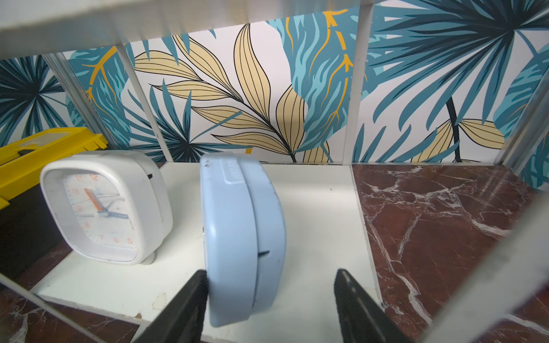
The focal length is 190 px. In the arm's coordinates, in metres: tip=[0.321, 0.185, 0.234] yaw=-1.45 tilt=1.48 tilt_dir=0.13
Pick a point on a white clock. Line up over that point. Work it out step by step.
White clock: pixel (103, 189)
Where the gripper would land: (271, 278)
Gap right in the picture ≈ -0.137 m
Gap up in the picture ≈ 0.071 m
Picture right, in the arm's axes = (cos(yaw), sin(yaw)) = (cos(-1.45), sin(-1.45)) = (0.121, -0.993)
Picture up, in the arm's axes = (-sin(yaw), cos(yaw)) = (0.993, 0.121)
Move = gap right · picture right + gap up · picture up = -0.137 · (0.121, -0.993) + 0.071 · (0.993, 0.121) = (0.054, 0.145) m
Goal = tip + move = (0.321, 0.185) + (0.054, 0.145) = (0.375, 0.330) m
Length of the move = √(0.054² + 0.145²) = 0.155 m
Lined up already (within 0.02 m)? 0.155 ≥ 0.02, so no
